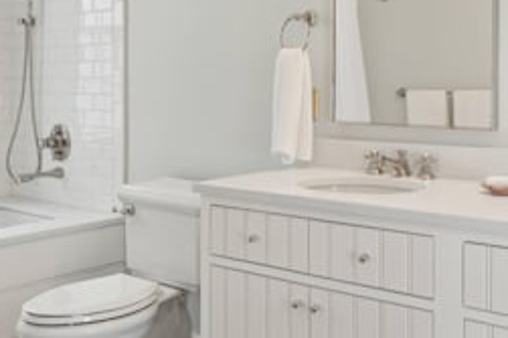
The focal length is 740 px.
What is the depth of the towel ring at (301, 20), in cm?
272.3
